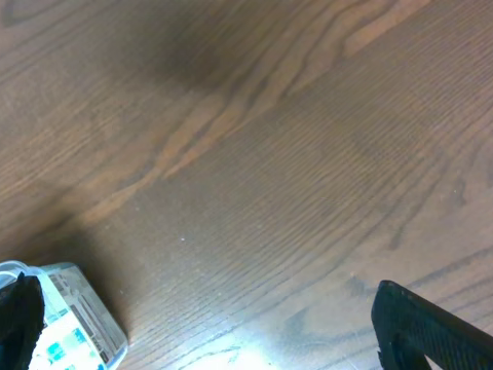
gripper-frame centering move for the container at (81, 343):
10.5 cm left; 16.4 cm down
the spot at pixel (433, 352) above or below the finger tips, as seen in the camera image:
below
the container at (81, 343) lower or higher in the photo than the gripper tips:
lower
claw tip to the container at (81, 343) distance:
23.1 cm
